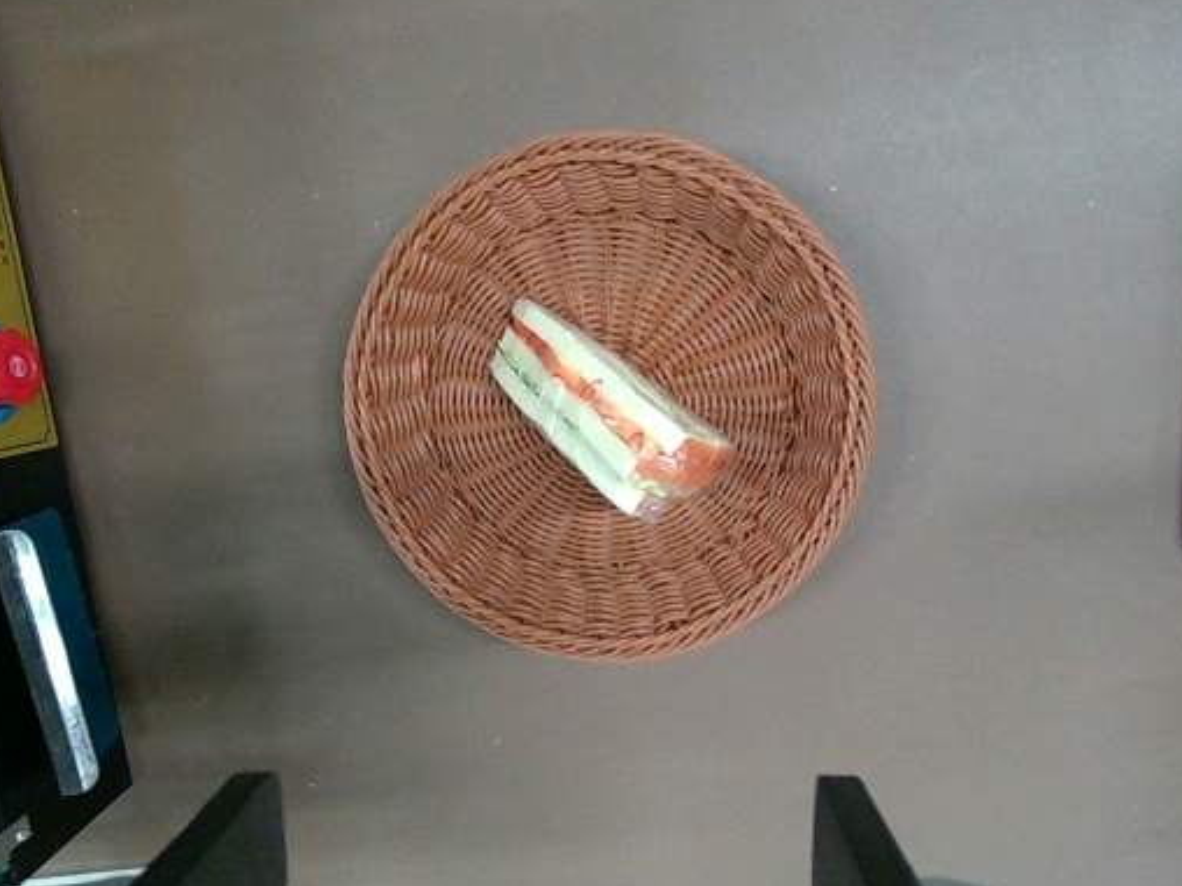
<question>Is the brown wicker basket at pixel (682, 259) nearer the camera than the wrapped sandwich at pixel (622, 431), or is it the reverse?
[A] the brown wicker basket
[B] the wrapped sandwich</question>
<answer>[B]</answer>
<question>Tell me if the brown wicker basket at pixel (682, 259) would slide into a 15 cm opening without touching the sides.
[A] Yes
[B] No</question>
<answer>[B]</answer>
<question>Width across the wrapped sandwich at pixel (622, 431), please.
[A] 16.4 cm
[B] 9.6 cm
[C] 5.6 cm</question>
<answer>[C]</answer>
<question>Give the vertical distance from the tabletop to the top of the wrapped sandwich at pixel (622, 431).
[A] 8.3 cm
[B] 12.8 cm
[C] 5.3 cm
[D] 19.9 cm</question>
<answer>[B]</answer>
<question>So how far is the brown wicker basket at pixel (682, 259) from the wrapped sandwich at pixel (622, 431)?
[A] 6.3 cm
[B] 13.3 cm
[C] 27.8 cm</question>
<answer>[B]</answer>
